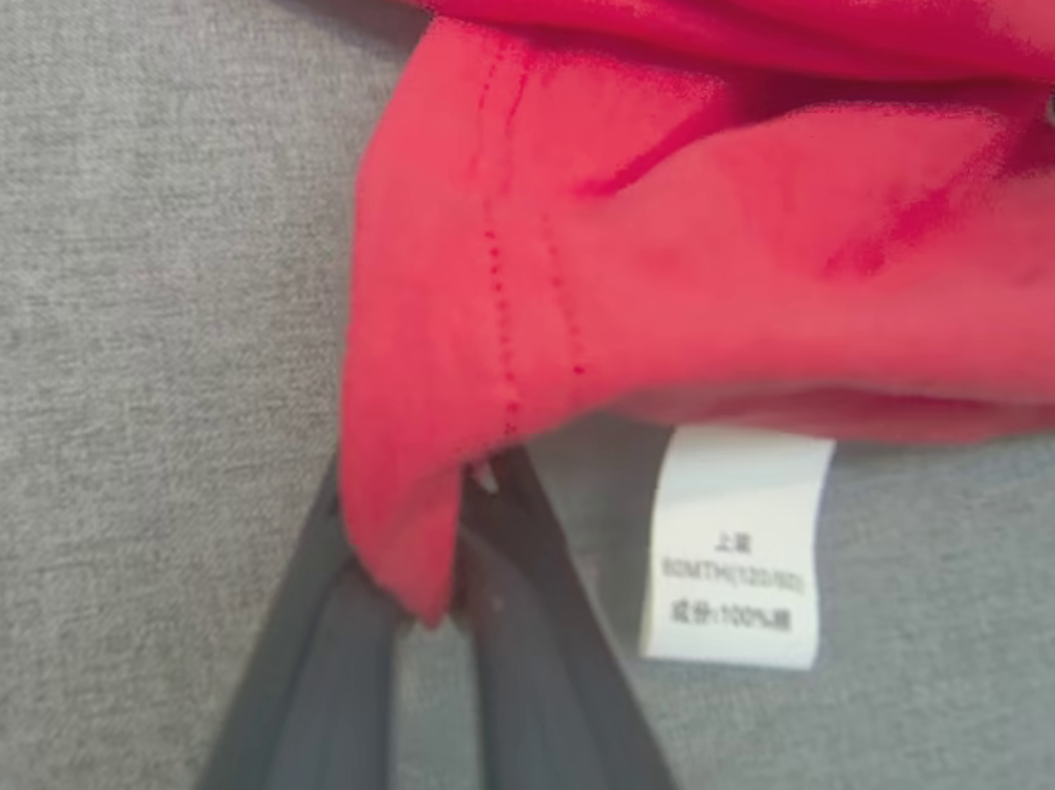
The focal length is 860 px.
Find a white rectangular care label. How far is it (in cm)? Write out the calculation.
Location: (737, 547)
Endpoints: (727, 665), (745, 430)
Size in the image = √((745 − 727)² + (665 − 430)²) = 236 px
True size ≈ 3.0 cm
Distance from the camera = focal length × true size ÷ size in the image = 860 × 3.0 ÷ 236 = 10.9 cm
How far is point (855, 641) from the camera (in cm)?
13.4
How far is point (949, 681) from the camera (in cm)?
13.6
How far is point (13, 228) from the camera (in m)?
0.126
